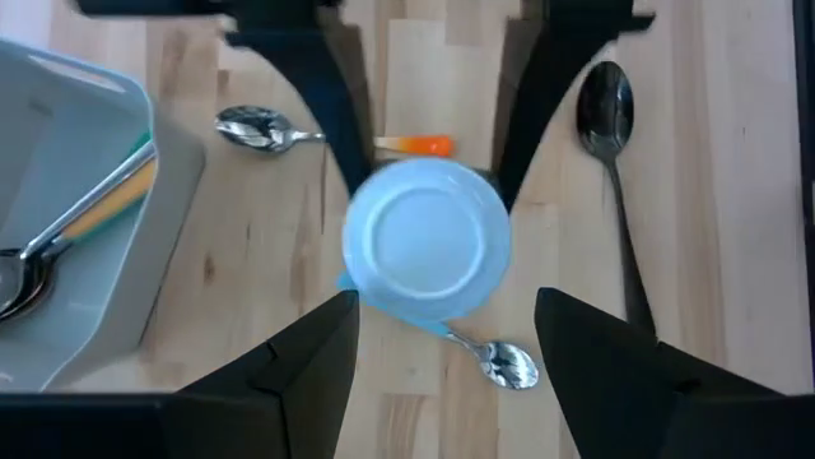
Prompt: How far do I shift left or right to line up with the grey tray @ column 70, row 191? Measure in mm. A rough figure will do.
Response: 264 millimetres left

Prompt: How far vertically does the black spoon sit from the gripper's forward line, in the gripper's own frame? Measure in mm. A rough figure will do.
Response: 26 millimetres up

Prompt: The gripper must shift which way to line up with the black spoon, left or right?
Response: Right

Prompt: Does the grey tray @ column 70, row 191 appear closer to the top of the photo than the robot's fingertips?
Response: Yes

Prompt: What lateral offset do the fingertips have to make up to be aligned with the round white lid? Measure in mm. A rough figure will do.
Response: 6 millimetres left

